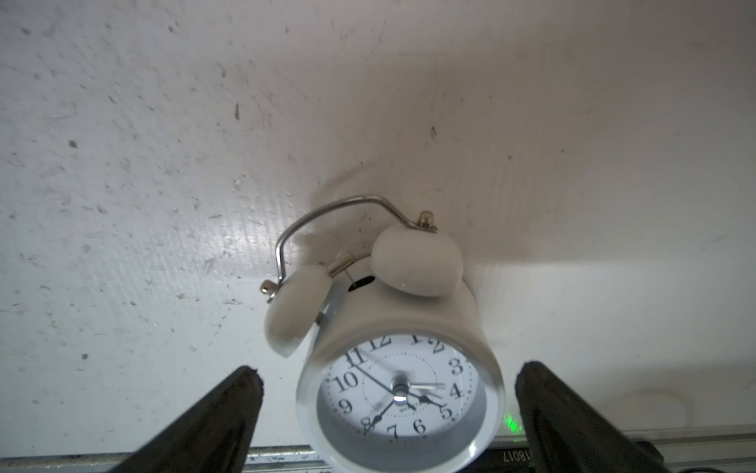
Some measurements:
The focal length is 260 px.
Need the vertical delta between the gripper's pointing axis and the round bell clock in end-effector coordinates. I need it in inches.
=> down: 0.6 inches
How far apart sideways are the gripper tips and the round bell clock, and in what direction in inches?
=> right: 0.2 inches
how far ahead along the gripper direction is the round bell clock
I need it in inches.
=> roughly 0.4 inches
